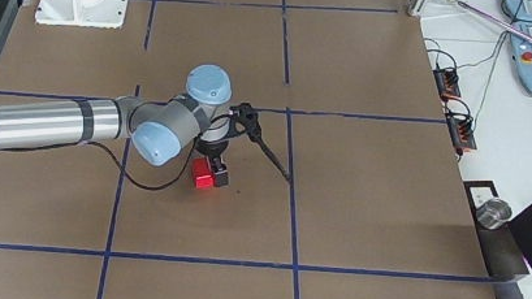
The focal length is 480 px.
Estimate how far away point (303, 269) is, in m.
1.003
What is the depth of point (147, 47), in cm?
136.8
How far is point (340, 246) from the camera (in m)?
1.033
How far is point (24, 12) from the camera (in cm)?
144.2
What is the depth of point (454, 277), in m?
0.993
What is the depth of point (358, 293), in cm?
97.8
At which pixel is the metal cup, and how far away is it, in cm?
(493, 213), 108.5 cm
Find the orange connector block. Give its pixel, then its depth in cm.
(446, 77), 138.7 cm
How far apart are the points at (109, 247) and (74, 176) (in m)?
0.199
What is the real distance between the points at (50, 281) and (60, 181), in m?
0.233
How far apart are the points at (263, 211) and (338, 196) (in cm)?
17.9
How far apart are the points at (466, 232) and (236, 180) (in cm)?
51.6
